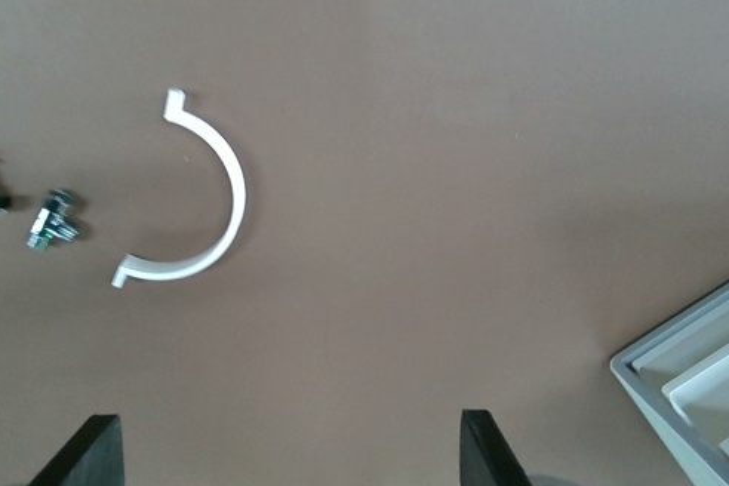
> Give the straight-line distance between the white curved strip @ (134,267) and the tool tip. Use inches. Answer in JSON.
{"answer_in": 16.8}
